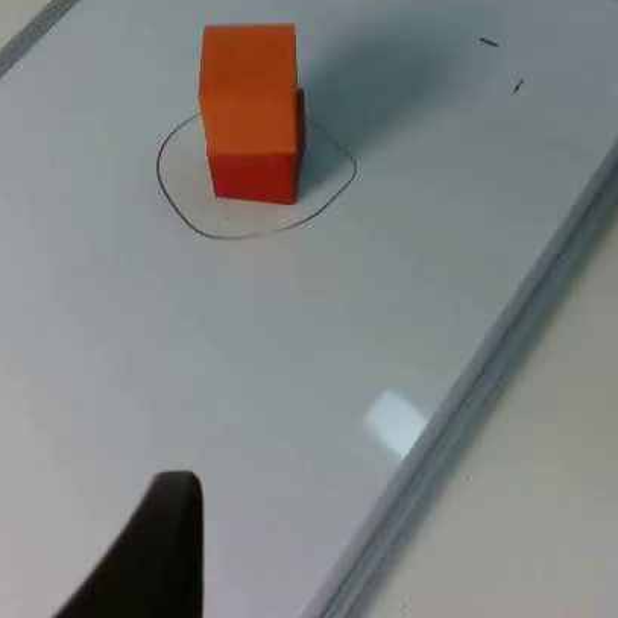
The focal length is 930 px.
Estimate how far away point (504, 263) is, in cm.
52.9
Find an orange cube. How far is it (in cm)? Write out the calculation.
Pixel: (252, 105)
Edge pixels: (202, 113), (304, 113)
Apparent size = 304 − 202 = 102 px
True size ≈ 5.5 cm
Distance from the camera = focal length × true size ÷ apparent size = 930 × 5.5 ÷ 102 = 50.1 cm
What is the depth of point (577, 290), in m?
0.521
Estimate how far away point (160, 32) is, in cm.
64.1
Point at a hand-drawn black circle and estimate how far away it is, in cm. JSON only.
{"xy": [313, 123], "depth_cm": 59.0}
